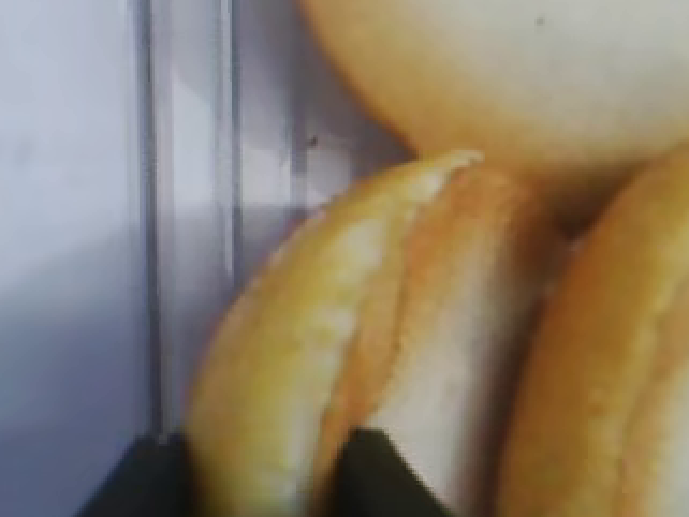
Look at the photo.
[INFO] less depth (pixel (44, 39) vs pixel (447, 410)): pixel (447, 410)
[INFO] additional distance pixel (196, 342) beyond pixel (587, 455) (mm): 54
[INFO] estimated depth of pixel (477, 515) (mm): 135
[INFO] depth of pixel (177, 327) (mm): 176
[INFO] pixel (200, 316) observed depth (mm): 176
